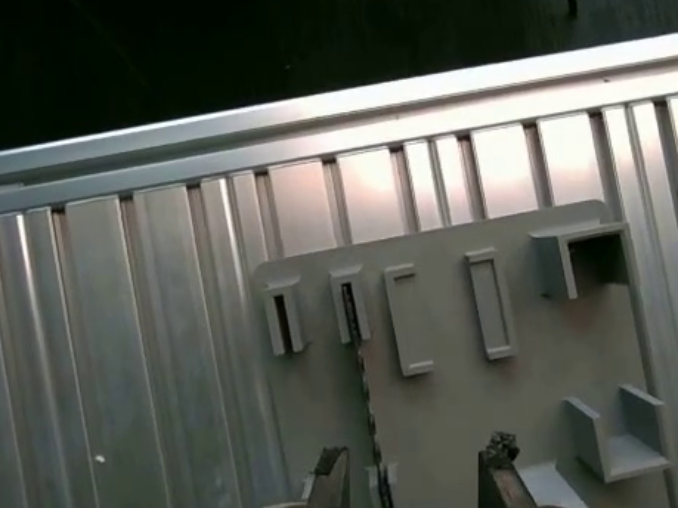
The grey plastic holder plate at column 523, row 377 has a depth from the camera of 33.0 cm.
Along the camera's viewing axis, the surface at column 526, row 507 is 11.5 cm out.
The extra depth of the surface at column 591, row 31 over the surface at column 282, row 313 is 80.3 cm.
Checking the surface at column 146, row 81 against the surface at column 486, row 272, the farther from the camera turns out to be the surface at column 146, row 81.
